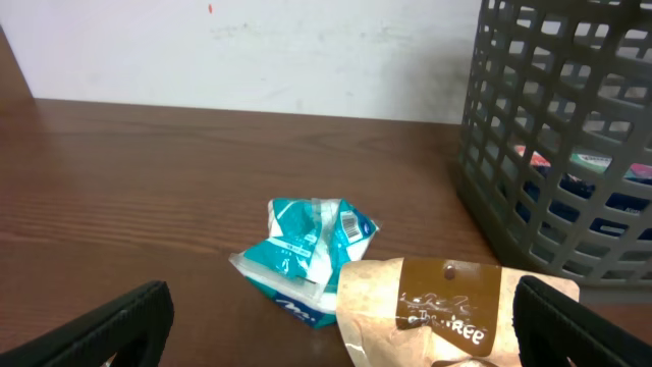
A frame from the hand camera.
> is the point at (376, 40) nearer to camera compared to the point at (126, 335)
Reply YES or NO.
NO
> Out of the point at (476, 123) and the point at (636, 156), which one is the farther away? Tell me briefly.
the point at (476, 123)
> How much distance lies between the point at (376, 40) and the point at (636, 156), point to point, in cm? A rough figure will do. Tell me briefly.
Roughly 43 centimetres in a straight line.
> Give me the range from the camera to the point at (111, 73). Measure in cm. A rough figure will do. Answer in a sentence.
The camera is 60 centimetres from the point at (111, 73).
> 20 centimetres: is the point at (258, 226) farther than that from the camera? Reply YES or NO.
YES
